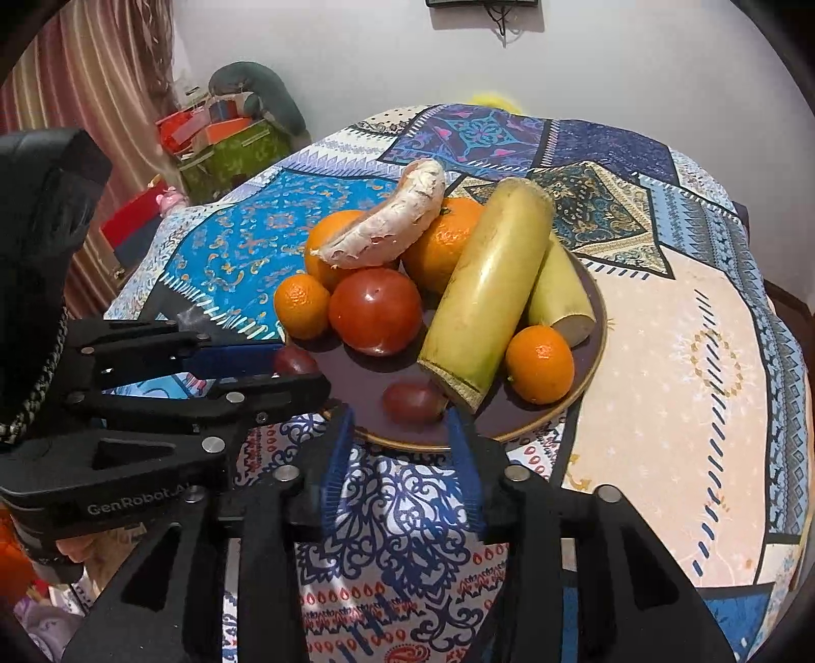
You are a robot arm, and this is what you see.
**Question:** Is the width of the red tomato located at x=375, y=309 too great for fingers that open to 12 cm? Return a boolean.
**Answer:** false

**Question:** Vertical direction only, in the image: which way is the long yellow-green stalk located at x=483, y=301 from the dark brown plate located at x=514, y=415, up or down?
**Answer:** up

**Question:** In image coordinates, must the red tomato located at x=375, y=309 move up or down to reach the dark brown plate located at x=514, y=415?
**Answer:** down

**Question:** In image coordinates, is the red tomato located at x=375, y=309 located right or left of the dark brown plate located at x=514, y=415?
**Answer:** left

